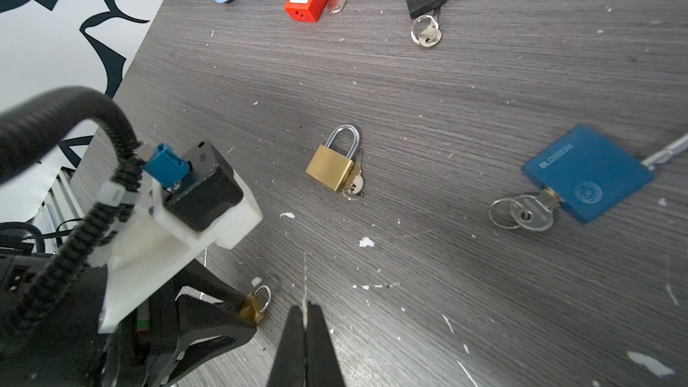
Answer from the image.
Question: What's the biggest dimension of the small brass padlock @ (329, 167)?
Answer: 53 mm end to end.

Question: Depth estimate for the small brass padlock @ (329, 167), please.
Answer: Roughly 225 mm from the viewpoint.

